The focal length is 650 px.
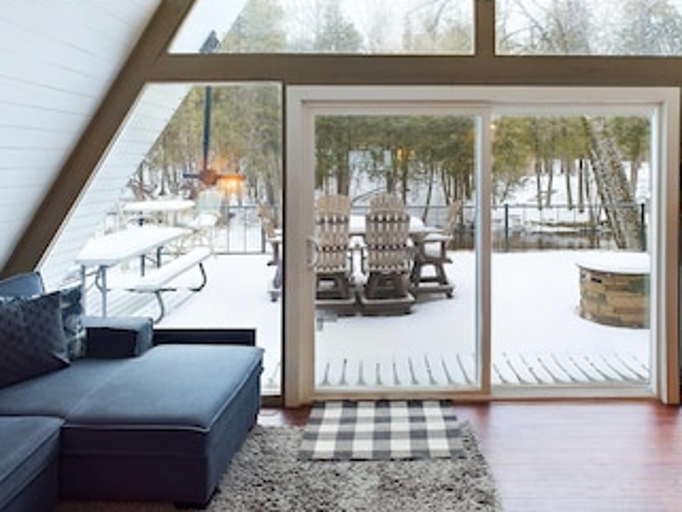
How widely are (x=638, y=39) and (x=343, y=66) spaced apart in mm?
1775

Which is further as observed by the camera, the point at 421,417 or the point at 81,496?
the point at 421,417

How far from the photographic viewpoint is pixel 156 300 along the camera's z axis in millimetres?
4296

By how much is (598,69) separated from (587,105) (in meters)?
0.22

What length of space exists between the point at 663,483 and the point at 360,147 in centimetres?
243

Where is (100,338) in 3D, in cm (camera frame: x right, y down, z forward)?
(-124, 43, 348)

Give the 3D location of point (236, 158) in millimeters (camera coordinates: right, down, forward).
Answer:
(-620, -591, 3970)

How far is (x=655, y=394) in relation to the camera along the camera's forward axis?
13.0 ft

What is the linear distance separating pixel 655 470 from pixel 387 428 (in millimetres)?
1360

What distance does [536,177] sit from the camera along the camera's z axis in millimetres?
4030

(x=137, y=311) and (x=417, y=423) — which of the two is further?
(x=137, y=311)

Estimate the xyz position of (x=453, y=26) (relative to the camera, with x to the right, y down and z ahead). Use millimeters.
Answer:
(677, -1367, 3822)

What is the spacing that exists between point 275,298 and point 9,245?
5.04 ft

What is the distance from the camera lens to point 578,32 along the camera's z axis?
3.77m

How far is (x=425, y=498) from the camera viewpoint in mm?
2776

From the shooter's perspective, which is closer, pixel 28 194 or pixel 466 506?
pixel 466 506

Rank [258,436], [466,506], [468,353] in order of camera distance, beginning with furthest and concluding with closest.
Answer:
[468,353] → [258,436] → [466,506]

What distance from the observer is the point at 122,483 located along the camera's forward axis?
2745mm

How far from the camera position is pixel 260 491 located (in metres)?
2.88

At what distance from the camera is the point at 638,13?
147 inches

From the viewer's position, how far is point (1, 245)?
375cm

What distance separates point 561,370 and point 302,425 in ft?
5.87

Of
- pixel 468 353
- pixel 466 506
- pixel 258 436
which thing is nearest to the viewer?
pixel 466 506
